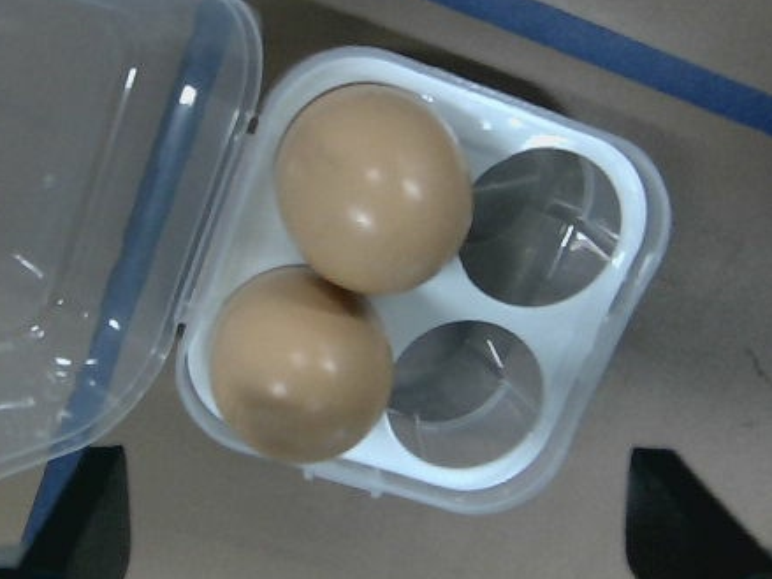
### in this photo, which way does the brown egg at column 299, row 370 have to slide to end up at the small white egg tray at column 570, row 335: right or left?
right

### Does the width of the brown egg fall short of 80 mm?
Yep.

